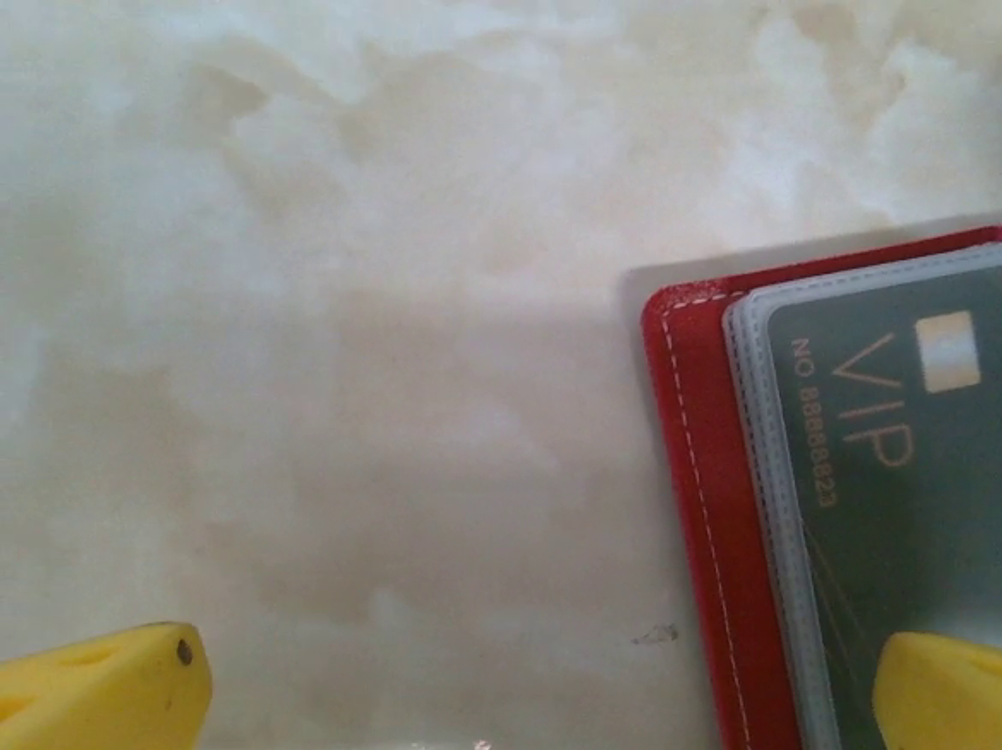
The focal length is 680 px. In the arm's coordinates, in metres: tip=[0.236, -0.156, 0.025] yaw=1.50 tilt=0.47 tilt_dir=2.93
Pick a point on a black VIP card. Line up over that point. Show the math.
Black VIP card: pixel (937, 398)
Going straight down, the gripper lands at: (535, 631)
Offset right in the image: about 0.058 m
Offset up in the image: about 0.038 m
Image right, in the arm's axes = (cos(yaw), sin(yaw)) = (cos(1.50), sin(1.50)) = (0.071, 0.997)
Image up, in the arm's axes = (-sin(yaw), cos(yaw)) = (-0.997, 0.071)
Move = offset right * image right + offset up * image up = 0.058 * (0.071, 0.997) + 0.038 * (-0.997, 0.071) = (-0.034, 0.061) m
New position = tip + move = (0.236, -0.156) + (-0.034, 0.061) = (0.202, -0.095) m
Distance to move = sqrt((-0.034)^2 + 0.061^2) = 0.070 m
Lined up already (within 0.02 m)? 0.070 >= 0.02, so no
